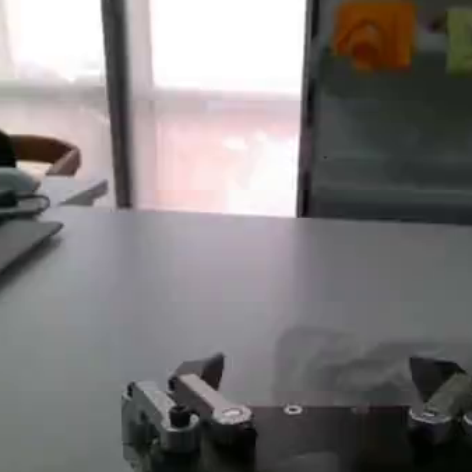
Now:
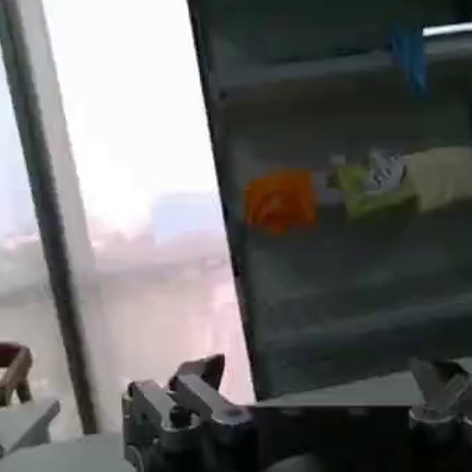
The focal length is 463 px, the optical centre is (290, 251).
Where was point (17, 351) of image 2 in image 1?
[67, 150]
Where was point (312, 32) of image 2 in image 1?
out of view
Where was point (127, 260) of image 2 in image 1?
[189, 82]
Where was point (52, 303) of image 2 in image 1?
[106, 111]
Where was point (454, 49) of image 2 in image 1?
out of view
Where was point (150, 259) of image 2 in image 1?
[212, 85]
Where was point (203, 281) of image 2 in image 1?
[262, 122]
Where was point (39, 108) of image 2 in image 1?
out of view
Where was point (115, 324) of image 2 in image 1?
[165, 147]
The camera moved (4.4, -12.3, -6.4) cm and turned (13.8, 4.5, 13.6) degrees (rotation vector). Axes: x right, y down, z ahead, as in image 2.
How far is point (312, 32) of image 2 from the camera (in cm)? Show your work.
Match in image 1: out of view, so can't triangulate
Depth ~ 159.6 cm
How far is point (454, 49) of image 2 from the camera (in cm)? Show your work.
Match in image 1: out of view, so can't triangulate
Depth ~ 126.5 cm
